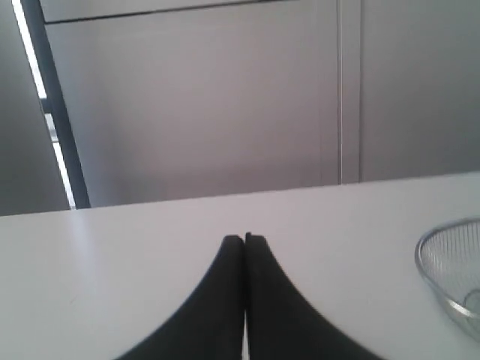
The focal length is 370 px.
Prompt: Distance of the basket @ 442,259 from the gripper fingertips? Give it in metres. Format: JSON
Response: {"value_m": 0.414}

